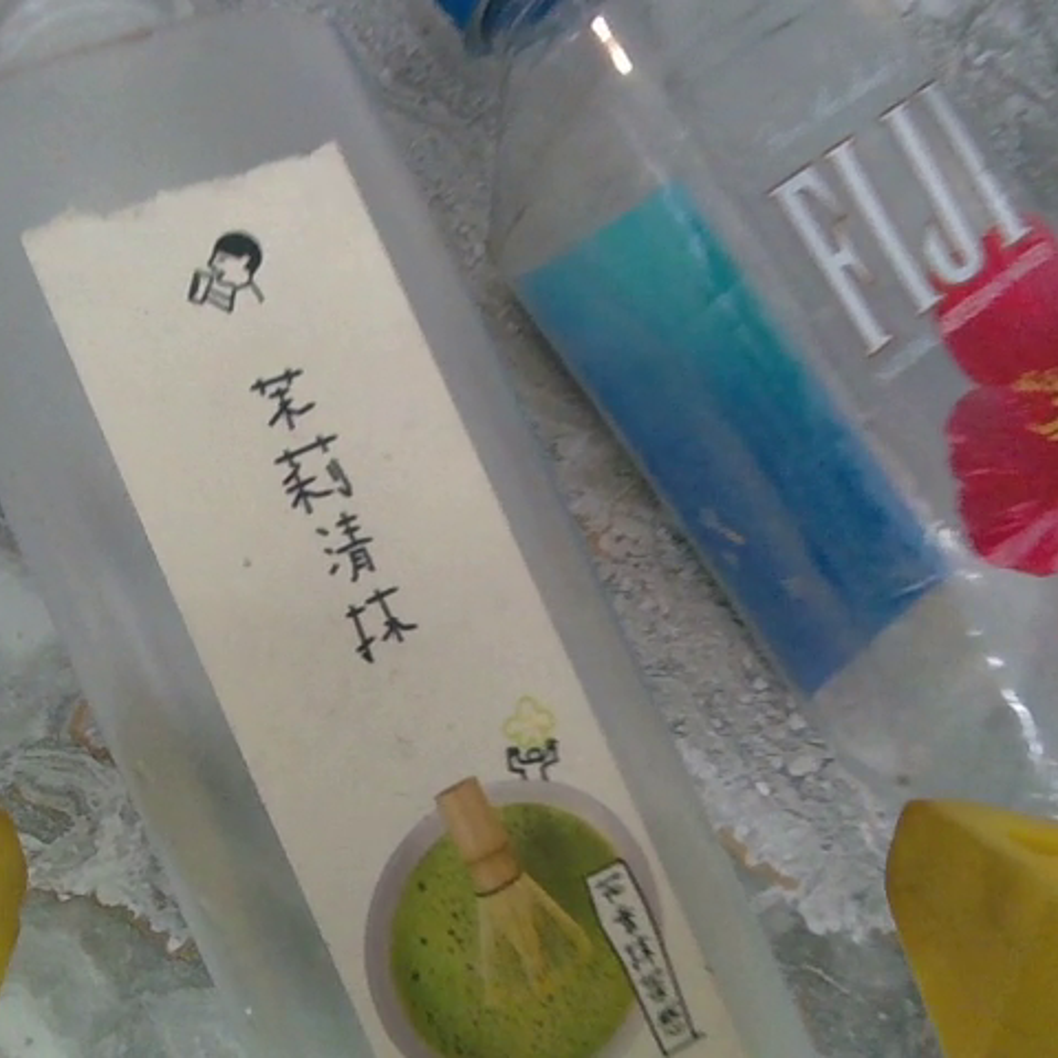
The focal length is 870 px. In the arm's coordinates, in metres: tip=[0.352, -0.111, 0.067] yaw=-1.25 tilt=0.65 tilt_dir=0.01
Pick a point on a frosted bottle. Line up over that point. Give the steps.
Frosted bottle: at (318, 618)
Going straight down, the gripper lands at: (450, 855)
Gap right in the picture ≈ -0.015 m
Gap up in the picture ≈ 0.025 m
Picture right, in the arm's axes = (cos(yaw), sin(yaw)) = (cos(-1.25), sin(-1.25)) = (0.315, -0.949)
Picture up, in the arm's axes = (-sin(yaw), cos(yaw)) = (0.949, 0.315)
Move = gap right × picture right + gap up × picture up = -0.015 × (0.315, -0.949) + 0.025 × (0.949, 0.315) = (0.019, 0.022) m
Target = tip + move = (0.352, -0.111) + (0.019, 0.022) = (0.371, -0.089) m
Length of the move = √(0.019² + 0.022²) = 0.029 m
Lined up before moving (within 0.02 m)? 0.029 ≥ 0.02, so no
